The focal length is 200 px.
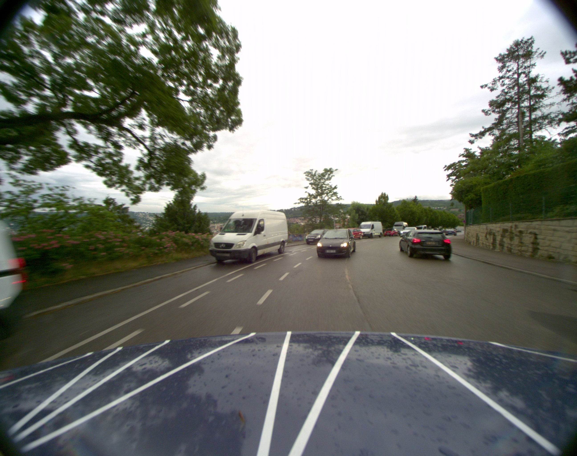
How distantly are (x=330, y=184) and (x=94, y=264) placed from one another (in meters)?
29.6

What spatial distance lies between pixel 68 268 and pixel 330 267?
30.4 ft

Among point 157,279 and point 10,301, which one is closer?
point 10,301

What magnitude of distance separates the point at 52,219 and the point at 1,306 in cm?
2519

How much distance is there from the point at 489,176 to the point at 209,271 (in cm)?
2848

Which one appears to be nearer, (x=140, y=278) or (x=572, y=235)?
(x=140, y=278)

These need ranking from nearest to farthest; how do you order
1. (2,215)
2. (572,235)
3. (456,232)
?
(572,235) → (2,215) → (456,232)

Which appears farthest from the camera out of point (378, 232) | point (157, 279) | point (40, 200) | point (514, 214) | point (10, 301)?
point (378, 232)

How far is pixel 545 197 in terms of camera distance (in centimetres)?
961

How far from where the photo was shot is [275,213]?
12.2 metres

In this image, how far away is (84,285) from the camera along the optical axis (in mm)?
6092

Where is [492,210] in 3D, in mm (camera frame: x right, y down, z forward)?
(13918, -1366, 13884)

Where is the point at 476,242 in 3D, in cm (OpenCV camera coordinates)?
(1417, 89, 1540)

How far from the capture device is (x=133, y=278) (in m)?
6.89

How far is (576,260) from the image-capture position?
7611 mm

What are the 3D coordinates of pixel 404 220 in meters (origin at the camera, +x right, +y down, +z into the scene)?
(28.72, -2.33, 50.50)

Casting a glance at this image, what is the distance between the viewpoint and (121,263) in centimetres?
822

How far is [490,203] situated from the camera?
14.3 metres

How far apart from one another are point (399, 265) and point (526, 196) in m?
8.48

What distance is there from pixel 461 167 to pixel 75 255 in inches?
1178

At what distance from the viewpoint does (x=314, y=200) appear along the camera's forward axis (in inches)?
1328

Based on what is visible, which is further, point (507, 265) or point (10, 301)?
point (507, 265)

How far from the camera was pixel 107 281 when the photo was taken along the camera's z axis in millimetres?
6524
